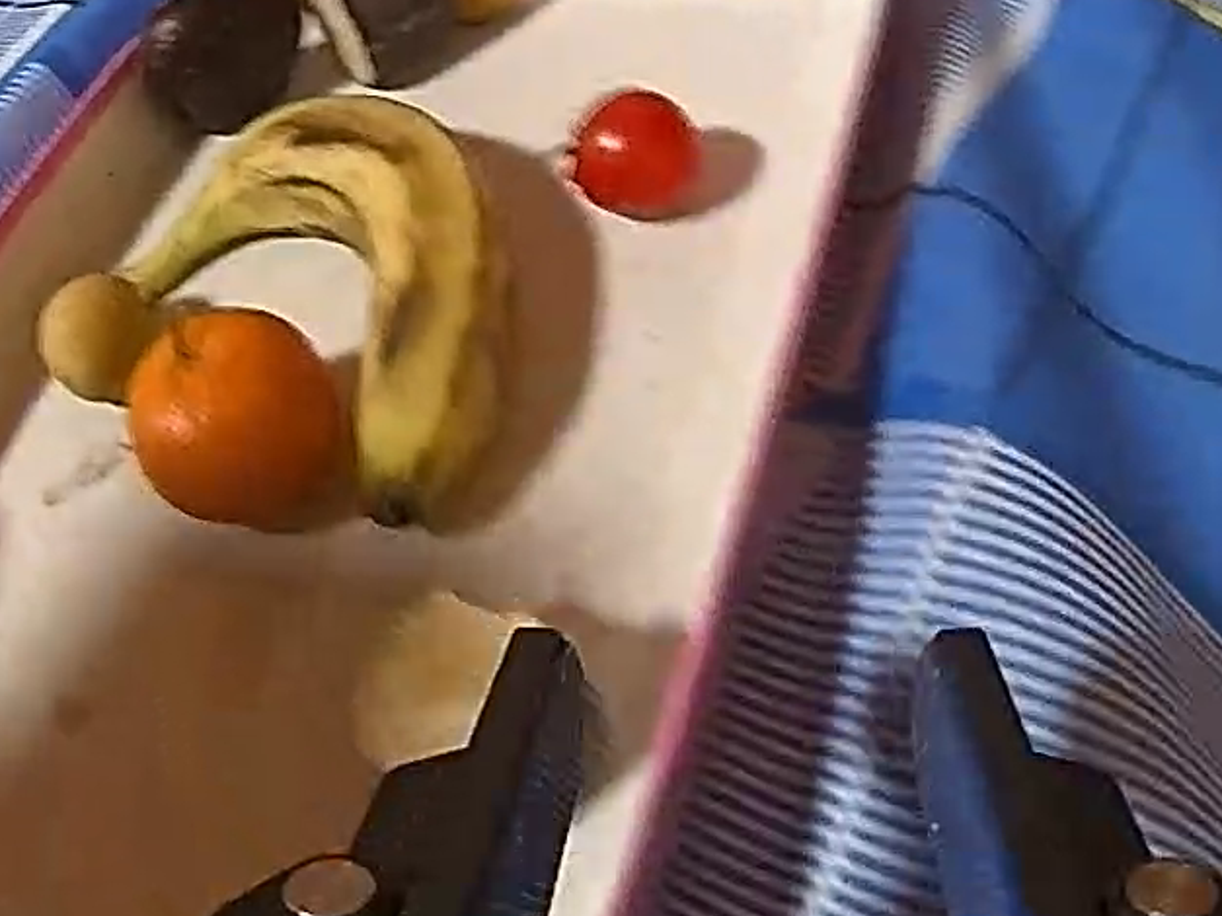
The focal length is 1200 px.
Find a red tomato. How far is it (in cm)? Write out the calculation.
Position in the image: (636, 154)
Edges: (574, 132), (696, 173)
Apparent size = √((696 − 574)² + (173 − 132)²) = 129 px
Real size ≈ 2.6 cm
Depth = focal length × real size ÷ apparent size = 1200 × 2.6 ÷ 129 = 24.2 cm
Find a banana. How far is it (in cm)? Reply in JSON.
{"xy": [365, 172], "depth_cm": 23.0}
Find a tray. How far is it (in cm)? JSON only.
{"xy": [51, 708], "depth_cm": 18.9}
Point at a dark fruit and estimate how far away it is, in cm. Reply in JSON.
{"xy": [225, 39], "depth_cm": 26.7}
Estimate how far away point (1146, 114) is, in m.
0.254
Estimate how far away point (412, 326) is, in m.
0.202
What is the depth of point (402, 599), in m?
0.197
